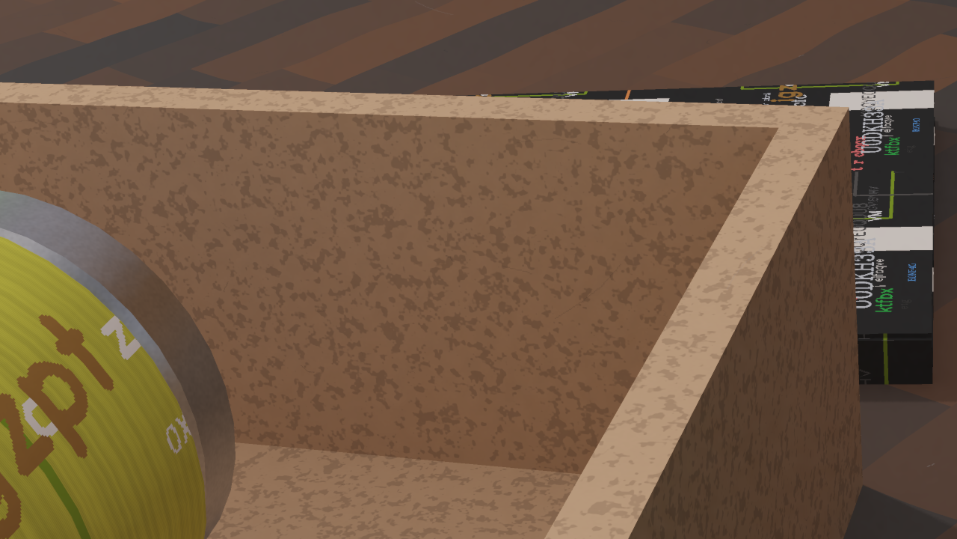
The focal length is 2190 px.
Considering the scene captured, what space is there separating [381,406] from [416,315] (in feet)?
0.074

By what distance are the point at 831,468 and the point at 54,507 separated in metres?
0.137

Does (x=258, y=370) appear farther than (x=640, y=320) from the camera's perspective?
Yes

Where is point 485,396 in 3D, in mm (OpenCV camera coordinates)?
(1, 24, 411)

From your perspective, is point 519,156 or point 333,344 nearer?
point 519,156

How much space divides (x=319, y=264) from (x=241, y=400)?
0.125 feet

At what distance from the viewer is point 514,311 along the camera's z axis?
1.315 ft

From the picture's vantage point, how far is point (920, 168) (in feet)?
1.646

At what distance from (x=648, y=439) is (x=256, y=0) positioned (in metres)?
0.446

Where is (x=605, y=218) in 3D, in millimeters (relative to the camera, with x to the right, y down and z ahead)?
(22, -9, 386)

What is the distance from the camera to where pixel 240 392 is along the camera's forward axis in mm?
431

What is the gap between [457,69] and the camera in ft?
2.049

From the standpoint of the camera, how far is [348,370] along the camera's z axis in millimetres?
420

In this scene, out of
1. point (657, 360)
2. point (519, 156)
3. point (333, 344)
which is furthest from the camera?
point (333, 344)

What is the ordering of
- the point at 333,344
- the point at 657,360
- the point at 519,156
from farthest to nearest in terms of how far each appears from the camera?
the point at 333,344 → the point at 519,156 → the point at 657,360

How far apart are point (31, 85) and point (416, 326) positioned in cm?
9.0

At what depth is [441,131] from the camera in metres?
0.389

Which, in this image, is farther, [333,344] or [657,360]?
[333,344]

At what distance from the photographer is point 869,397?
43.2 cm

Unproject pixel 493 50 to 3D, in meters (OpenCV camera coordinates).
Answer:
(0.004, -0.064, 0.635)

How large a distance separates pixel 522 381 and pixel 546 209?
3.7 cm

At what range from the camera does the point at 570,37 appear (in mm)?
639

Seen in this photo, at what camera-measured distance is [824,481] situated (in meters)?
0.369
